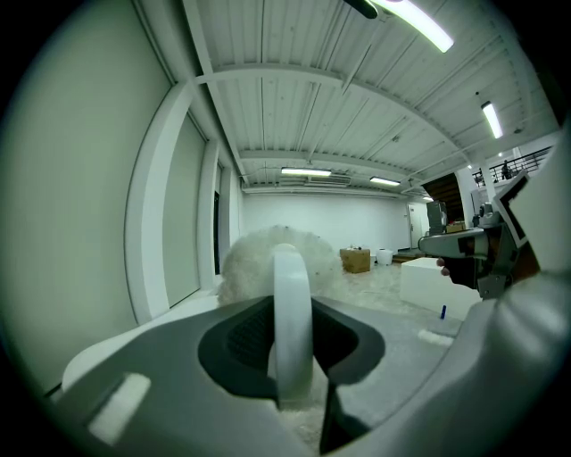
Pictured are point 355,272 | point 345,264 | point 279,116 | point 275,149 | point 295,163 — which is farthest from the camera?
point 345,264

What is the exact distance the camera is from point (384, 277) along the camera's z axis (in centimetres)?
267.2

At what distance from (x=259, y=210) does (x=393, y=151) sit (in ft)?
11.731

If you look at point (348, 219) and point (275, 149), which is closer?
point (275, 149)

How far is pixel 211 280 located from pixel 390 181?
14.252 ft

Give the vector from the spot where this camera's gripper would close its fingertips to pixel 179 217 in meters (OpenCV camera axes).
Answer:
(-1.097, -0.179, 1.051)

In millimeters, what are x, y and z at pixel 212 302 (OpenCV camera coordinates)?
(-674, 665, 1054)

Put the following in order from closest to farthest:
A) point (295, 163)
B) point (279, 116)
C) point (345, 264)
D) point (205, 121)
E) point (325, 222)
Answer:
point (205, 121) → point (279, 116) → point (295, 163) → point (345, 264) → point (325, 222)

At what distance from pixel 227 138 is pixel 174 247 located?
173.7 centimetres

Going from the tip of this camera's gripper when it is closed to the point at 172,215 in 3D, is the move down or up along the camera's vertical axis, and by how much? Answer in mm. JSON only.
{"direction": "up", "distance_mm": 187}

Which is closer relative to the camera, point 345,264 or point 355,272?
point 355,272

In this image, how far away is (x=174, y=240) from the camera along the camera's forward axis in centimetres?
107.0

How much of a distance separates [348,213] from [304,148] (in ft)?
8.248

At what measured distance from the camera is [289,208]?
3819 mm

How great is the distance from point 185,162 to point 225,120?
79.1cm

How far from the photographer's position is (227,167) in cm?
238.4

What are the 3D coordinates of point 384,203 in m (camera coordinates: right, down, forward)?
(3.571, -0.966, 4.201)

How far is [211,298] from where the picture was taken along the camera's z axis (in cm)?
107.7

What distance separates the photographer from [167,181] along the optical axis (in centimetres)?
94.2

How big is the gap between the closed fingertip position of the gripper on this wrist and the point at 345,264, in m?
3.934

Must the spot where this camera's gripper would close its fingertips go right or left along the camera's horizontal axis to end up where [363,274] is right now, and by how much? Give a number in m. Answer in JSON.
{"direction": "right", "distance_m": 1.973}

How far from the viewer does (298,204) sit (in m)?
3.857

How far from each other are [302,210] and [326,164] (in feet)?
4.721

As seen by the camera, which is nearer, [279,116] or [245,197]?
[279,116]

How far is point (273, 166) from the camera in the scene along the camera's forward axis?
294.1 centimetres

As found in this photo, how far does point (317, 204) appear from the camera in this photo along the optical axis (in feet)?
12.846

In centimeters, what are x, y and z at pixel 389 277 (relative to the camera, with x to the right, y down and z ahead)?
(240.8, 111.5, 260.2)
